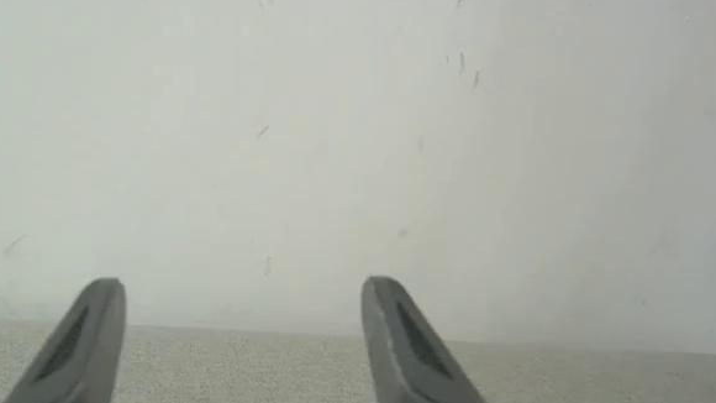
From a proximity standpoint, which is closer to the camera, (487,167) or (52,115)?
(52,115)

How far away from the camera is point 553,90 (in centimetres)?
59.6

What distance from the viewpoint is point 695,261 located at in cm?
74.4

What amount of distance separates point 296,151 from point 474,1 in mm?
196

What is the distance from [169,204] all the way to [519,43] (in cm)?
33.9

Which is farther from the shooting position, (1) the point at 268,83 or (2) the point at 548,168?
(2) the point at 548,168

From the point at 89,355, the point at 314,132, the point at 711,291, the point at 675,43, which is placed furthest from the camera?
the point at 711,291

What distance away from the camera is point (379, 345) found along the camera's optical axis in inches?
3.68

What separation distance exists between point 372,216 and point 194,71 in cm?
21.6

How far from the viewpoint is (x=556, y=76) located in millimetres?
590

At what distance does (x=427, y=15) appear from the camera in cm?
52.8

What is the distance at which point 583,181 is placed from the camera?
25.49 inches

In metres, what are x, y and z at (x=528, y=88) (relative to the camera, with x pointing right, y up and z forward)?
(0.152, 0.103, 0.586)

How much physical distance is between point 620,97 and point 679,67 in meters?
0.064

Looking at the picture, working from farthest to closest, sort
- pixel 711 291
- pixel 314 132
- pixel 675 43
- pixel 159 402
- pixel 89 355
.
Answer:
pixel 711 291
pixel 675 43
pixel 314 132
pixel 159 402
pixel 89 355

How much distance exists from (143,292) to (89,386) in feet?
1.636

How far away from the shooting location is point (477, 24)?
0.545 m

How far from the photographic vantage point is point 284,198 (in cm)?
55.4

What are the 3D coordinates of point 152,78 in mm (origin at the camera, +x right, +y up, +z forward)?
(-166, 99, 475)

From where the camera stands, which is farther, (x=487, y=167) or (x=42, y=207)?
(x=487, y=167)

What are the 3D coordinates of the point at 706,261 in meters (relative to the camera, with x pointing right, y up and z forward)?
(0.390, -0.068, 0.749)

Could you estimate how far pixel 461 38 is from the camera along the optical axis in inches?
21.48

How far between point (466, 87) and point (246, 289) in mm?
276
